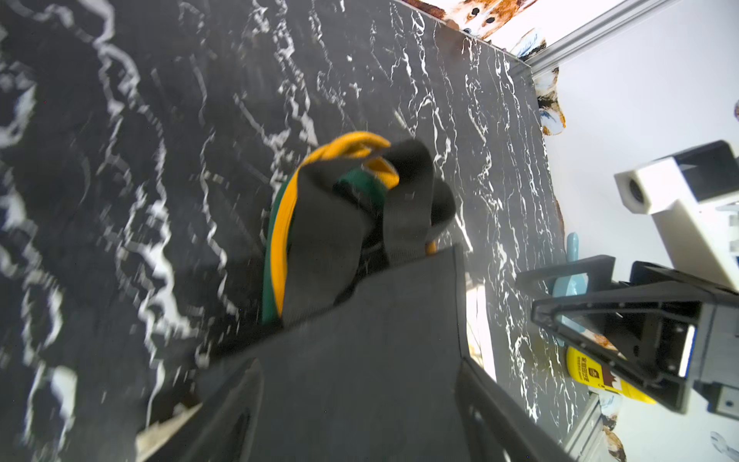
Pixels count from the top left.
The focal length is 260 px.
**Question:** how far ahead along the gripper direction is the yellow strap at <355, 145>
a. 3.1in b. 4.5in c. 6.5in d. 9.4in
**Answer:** c. 6.5in

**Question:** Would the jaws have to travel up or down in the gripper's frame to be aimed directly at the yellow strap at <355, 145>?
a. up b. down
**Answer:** a. up

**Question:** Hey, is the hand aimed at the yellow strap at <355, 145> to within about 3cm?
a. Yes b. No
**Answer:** b. No

